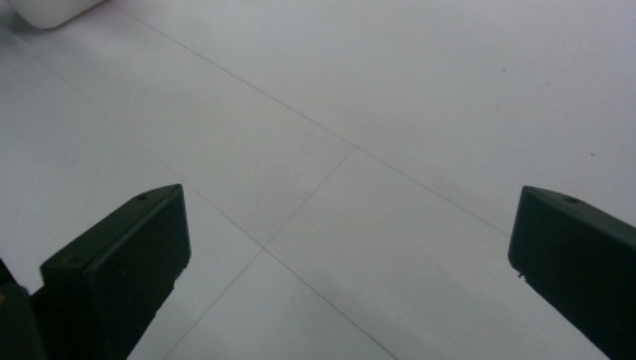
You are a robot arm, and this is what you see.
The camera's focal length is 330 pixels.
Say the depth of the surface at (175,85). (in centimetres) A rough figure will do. The camera is 28 cm from the surface at (175,85).
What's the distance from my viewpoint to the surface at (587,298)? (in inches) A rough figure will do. 3 in.
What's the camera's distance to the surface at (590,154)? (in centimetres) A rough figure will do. Approximately 21 cm.
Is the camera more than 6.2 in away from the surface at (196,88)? Yes
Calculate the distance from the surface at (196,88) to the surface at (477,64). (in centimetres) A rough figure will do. Close to 23 cm.
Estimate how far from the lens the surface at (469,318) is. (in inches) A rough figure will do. I'd say 7 in.
